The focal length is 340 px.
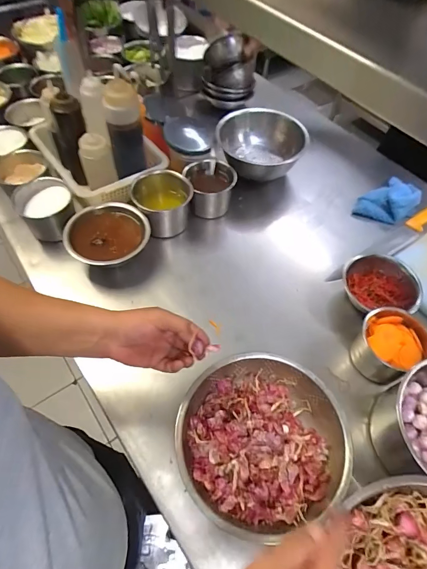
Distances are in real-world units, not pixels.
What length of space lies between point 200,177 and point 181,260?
22.7 cm

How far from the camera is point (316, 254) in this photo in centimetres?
82.0

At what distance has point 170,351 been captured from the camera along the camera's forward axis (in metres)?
0.51

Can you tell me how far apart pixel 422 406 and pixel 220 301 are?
1.373 feet

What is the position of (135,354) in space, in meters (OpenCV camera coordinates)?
(-0.105, 0.095, 0.457)

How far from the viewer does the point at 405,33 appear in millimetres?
408

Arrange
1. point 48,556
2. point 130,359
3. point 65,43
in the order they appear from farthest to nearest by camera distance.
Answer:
point 65,43 → point 130,359 → point 48,556

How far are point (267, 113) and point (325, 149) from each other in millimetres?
189

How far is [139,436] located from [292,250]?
53.1 cm

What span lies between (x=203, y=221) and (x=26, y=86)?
658 millimetres

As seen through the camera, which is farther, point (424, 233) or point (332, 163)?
point (332, 163)

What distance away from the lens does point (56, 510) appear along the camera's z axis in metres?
0.31

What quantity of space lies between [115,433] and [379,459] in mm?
456

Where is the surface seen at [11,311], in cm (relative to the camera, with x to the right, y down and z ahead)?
(-24.5, 3.3, 41.1)

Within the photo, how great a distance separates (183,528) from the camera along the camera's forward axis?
0.51 m

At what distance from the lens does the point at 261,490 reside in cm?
46.7

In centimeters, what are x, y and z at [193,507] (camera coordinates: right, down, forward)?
(-3.1, 34.4, 51.6)

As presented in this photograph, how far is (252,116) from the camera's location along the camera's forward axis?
3.054ft

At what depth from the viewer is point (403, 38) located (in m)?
0.41

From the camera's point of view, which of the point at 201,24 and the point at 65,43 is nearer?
the point at 65,43

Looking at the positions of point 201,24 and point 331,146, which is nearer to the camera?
point 331,146

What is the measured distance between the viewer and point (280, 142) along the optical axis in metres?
0.96

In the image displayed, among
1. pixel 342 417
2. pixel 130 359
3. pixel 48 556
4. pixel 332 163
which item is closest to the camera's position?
pixel 48 556
